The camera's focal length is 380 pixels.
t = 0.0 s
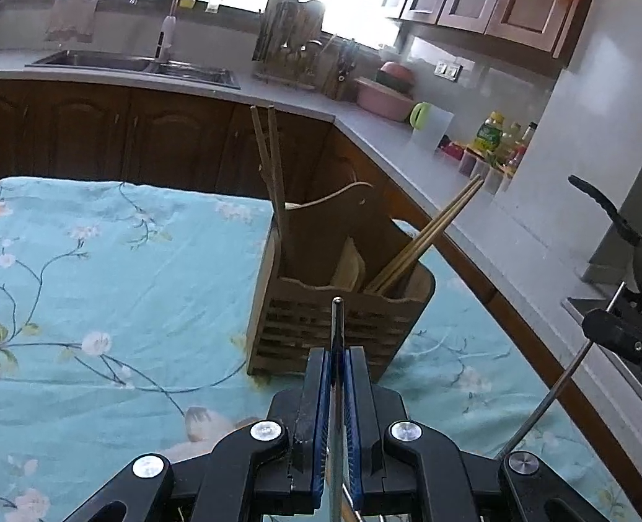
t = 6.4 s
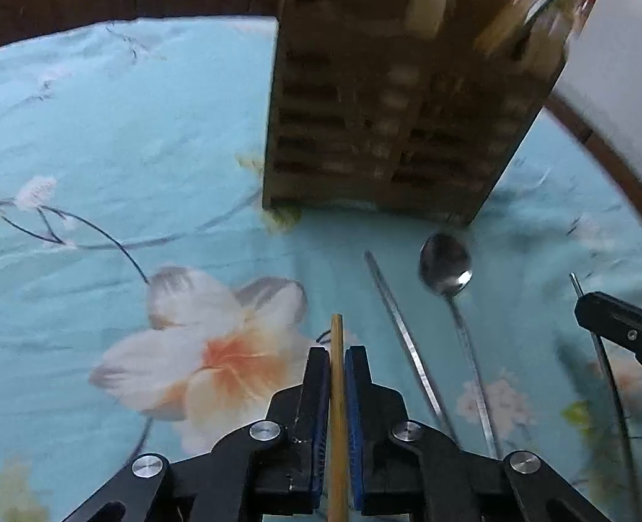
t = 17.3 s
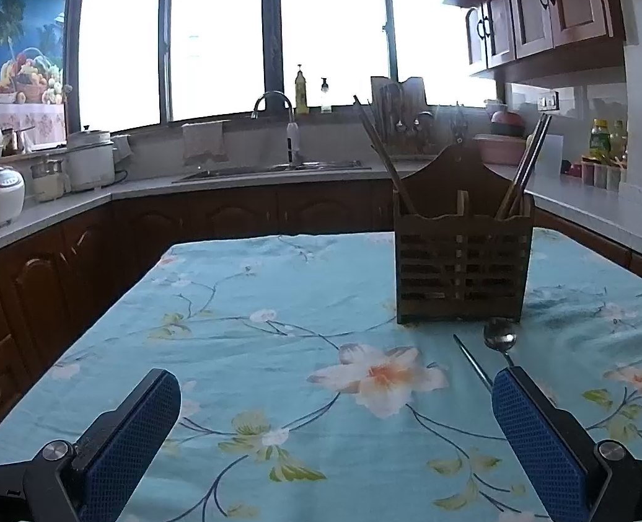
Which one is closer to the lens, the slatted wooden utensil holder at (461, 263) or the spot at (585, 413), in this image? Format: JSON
{"result": "spot at (585, 413)"}
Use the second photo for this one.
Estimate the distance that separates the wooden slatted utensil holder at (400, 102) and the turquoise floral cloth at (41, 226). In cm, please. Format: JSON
{"result_cm": 20.5}
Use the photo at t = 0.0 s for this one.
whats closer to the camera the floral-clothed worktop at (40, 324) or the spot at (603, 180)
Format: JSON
{"result": "floral-clothed worktop at (40, 324)"}
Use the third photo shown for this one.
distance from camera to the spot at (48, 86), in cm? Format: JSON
{"result_cm": 163.2}
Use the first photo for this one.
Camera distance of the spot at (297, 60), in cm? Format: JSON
{"result_cm": 144.8}
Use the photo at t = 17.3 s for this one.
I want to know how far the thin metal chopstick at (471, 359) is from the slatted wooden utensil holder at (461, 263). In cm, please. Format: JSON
{"result_cm": 9.8}
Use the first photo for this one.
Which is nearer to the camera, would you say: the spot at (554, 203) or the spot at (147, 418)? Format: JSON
{"result": "spot at (147, 418)"}
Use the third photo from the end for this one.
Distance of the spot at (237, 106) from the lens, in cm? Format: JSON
{"result_cm": 116.7}
